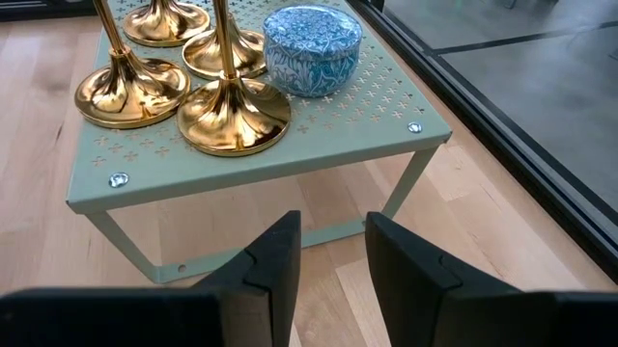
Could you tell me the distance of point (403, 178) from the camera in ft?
0.859

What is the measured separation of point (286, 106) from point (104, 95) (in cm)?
10.6

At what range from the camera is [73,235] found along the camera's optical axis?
0.907 ft

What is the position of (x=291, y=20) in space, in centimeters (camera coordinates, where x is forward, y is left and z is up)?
(19.7, 1.0, 9.6)

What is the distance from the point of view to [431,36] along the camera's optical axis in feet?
7.624

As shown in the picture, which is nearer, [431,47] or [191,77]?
[191,77]

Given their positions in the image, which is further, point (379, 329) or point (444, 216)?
point (444, 216)

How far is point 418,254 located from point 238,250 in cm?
23.1

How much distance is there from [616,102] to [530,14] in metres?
1.175

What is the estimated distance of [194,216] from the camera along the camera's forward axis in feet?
0.976

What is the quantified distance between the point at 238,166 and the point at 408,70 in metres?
0.396

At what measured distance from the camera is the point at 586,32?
8.338 ft

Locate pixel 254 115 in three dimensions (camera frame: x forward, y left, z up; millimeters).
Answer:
(177, 30, 32)

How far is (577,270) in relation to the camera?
28.6cm

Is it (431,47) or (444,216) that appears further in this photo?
(431,47)

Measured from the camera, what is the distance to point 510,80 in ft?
6.655

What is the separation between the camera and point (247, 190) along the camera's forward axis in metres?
0.321

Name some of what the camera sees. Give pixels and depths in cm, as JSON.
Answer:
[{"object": "blue tin", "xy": [311, 50], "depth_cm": 17.8}]
